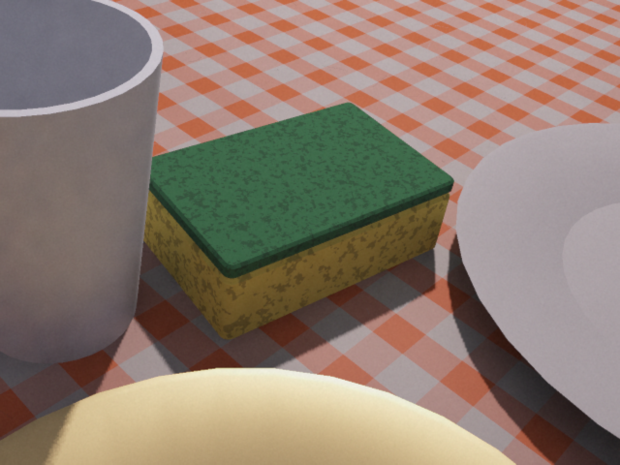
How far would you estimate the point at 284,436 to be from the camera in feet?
0.692

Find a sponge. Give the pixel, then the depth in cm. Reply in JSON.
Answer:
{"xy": [290, 213], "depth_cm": 25.3}

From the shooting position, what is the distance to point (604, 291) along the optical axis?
28.9 cm

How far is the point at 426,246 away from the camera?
0.297 metres

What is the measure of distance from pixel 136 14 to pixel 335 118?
0.367 ft

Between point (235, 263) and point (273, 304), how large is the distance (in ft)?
0.100

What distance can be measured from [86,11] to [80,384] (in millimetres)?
117

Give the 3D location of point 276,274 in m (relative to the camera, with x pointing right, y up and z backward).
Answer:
(-0.011, -0.014, -0.245)

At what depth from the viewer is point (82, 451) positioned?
0.198 meters

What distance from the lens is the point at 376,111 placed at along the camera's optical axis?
38.8cm

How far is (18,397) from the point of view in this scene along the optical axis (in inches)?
8.89

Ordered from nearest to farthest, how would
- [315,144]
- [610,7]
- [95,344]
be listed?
[95,344], [315,144], [610,7]

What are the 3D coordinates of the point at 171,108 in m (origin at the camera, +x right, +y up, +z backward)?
(-0.070, 0.063, -0.367)

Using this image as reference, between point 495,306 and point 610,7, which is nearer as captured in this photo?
point 495,306

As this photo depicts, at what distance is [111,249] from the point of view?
214 millimetres

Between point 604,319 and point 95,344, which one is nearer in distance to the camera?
point 95,344

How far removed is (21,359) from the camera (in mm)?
236

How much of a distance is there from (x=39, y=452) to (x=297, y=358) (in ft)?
0.294
